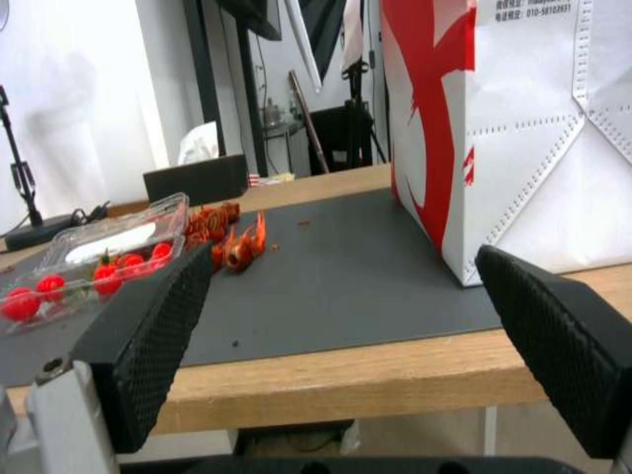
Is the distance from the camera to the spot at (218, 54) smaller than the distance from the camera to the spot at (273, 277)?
no
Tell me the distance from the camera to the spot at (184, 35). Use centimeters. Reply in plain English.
Estimated at 101.3 centimeters.
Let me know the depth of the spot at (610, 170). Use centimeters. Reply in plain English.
23.0 centimeters from the camera.
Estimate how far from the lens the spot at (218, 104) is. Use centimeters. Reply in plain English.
The depth is 107.1 centimeters.
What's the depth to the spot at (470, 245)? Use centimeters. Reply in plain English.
Close to 25.8 centimeters.
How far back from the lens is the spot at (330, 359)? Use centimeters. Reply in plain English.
22.8 centimeters from the camera.
